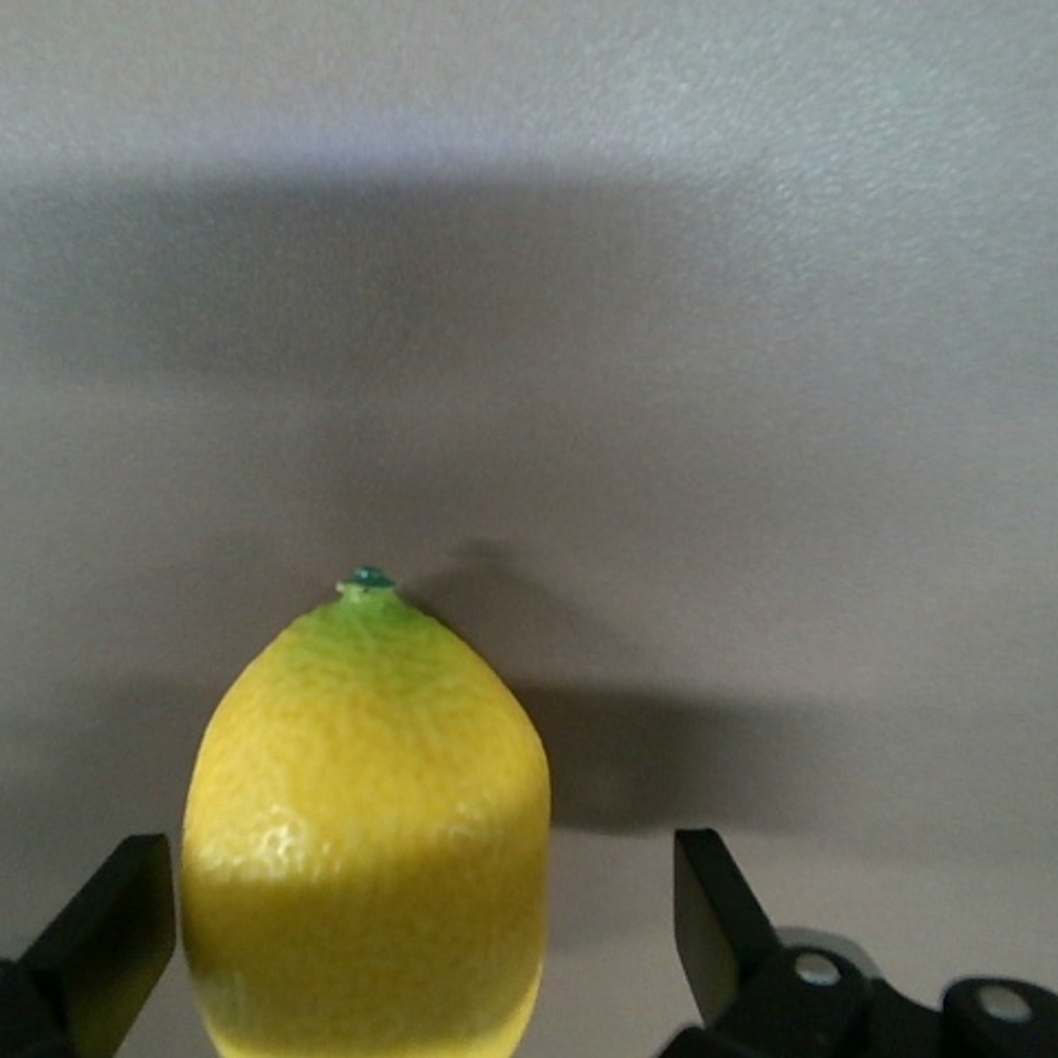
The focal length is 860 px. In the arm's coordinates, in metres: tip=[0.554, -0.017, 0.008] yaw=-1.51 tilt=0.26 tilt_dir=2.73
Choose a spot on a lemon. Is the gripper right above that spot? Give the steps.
Lemon: pixel (366, 827)
Going straight down, the gripper lands at: (432, 813)
Offset right in the image ≈ 0.000 m
Offset up in the image ≈ 0.036 m
Image right, in the arm's axes = (cos(yaw), sin(yaw)) = (cos(-1.51), sin(-1.51)) = (0.061, -0.998)
Image up, in the arm's axes = (-sin(yaw), cos(yaw)) = (0.998, 0.061)
Move = offset right × image right + offset up × image up = 0.000 × (0.061, -0.998) + 0.036 × (0.998, 0.061) = (0.036, 0.002) m
New position = tip + move = (0.554, -0.017) + (0.036, 0.002) = (0.590, -0.015) m
Length of the move = √(0.036² + 0.002²) = 0.036 m
Lined up (within 0.02 m)? 0.036 ≥ 0.02, so no
